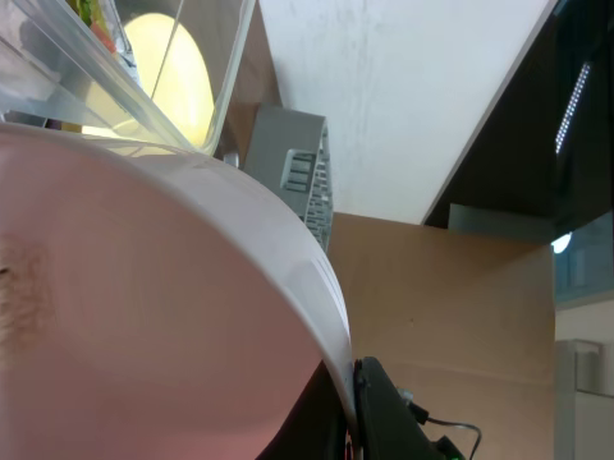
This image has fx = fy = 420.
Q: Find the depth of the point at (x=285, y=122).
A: around 62.1 cm
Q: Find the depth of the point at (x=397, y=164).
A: around 90.7 cm
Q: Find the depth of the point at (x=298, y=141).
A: around 61.1 cm
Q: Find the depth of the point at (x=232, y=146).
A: around 50.7 cm
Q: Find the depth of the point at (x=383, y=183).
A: around 101.1 cm
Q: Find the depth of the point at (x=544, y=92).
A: around 111.3 cm
